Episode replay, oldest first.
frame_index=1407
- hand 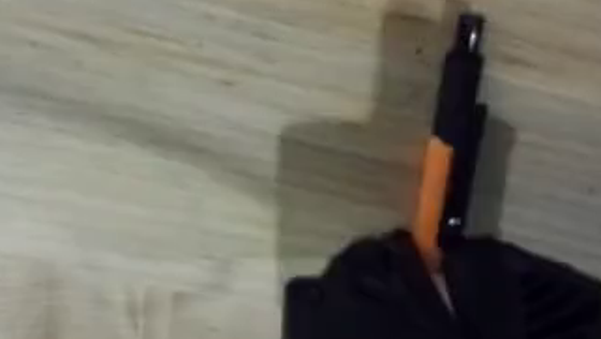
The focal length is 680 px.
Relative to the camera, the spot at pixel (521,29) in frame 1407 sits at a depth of 178 millimetres.
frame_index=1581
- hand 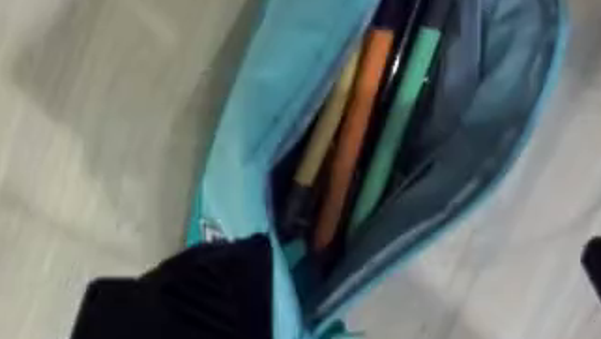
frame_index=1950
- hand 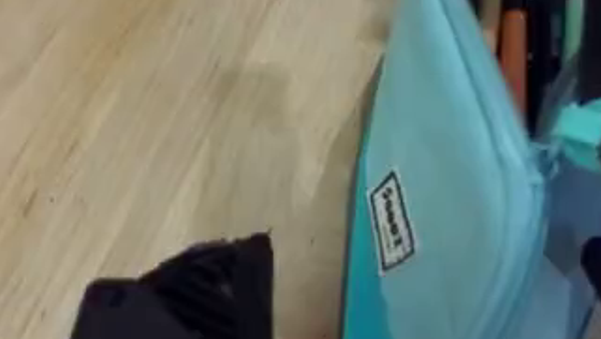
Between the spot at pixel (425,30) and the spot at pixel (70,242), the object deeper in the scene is the spot at pixel (70,242).
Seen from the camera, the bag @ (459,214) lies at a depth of 206 millimetres.
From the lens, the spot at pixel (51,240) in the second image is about 339 millimetres away.
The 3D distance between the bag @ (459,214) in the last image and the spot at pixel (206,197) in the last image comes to 117 millimetres.
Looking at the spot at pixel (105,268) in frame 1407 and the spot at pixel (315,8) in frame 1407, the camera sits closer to the spot at pixel (315,8) in frame 1407.
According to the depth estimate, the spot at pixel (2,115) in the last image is 300 millimetres from the camera.
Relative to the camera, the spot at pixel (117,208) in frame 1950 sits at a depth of 278 millimetres.
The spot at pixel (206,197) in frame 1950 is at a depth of 283 millimetres.
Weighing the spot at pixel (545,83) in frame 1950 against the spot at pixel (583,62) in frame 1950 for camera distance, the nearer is the spot at pixel (583,62) in frame 1950.
